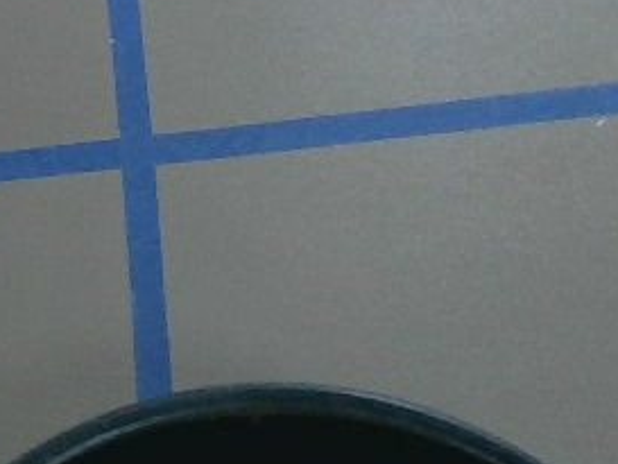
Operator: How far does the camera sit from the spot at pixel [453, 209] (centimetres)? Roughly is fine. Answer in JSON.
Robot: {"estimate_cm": 31}
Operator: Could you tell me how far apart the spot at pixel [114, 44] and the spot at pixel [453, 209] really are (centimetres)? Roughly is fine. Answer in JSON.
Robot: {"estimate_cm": 12}
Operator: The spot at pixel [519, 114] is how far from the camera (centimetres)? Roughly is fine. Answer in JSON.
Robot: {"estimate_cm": 32}
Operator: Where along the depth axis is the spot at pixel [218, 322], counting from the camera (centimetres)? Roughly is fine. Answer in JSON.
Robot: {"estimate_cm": 30}
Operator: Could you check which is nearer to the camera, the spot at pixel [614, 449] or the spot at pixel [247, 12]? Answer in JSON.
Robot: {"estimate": "spot at pixel [614, 449]"}
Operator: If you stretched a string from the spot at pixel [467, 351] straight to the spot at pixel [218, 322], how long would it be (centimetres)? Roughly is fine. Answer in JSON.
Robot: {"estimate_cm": 7}
